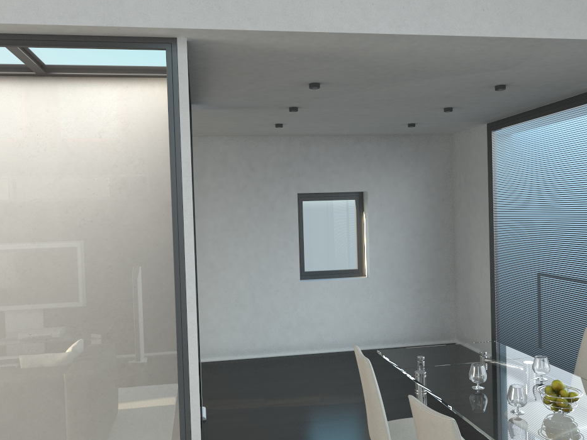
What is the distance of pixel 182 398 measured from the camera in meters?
2.97

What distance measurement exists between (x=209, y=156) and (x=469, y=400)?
15.0 feet

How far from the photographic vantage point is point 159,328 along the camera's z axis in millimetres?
2956

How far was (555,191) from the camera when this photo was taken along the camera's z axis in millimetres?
5148

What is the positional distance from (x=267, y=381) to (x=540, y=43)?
4.11 meters

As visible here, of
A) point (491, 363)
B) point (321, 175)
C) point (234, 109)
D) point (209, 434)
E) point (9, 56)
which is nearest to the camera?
point (9, 56)

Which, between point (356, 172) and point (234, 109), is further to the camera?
point (356, 172)

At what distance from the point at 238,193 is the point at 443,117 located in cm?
254

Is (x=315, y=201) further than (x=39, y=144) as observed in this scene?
Yes

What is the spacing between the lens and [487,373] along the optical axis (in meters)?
3.41

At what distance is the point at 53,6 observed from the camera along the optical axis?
2711mm

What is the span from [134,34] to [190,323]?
153cm

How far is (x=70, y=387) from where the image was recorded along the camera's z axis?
288 centimetres

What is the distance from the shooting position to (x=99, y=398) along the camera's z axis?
291 cm

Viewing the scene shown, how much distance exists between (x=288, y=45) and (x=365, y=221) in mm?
4226

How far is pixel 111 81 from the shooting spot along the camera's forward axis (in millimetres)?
2906

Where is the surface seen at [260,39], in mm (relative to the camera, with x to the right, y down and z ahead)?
(-180, -975, 3033)

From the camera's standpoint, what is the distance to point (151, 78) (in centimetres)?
294

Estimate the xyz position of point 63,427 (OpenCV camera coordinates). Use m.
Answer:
(-1.19, 1.07, 2.88)

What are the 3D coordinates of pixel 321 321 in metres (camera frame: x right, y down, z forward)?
(0.35, 1.27, 6.94)

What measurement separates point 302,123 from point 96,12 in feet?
11.0

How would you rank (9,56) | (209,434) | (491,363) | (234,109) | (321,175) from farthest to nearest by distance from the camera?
(321,175)
(234,109)
(209,434)
(491,363)
(9,56)

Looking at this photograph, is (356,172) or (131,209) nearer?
(131,209)
